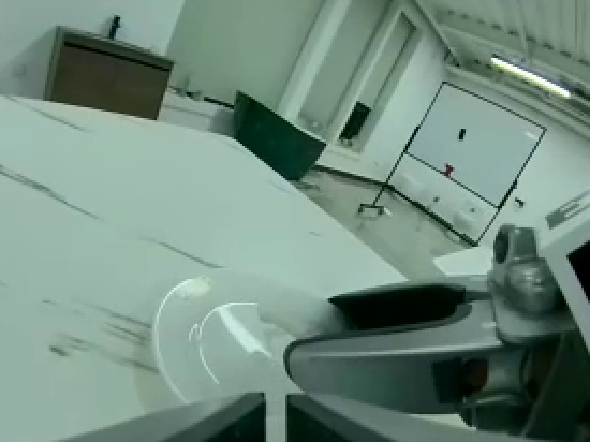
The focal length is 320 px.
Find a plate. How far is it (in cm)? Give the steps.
Position in the image: (226, 325)
Edge pixels: (152, 340), (347, 325)
Span in pixels = sqrt((347 - 152)^2 + (340 - 325)^2) = 196 px
Actual span: about 12.5 cm
Distance = focal length * actual span / span in pixels = 320 * 12.5 / 196 = 20.4 cm
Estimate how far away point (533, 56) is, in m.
3.039
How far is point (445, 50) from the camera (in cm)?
437.0
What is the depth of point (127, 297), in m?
0.204
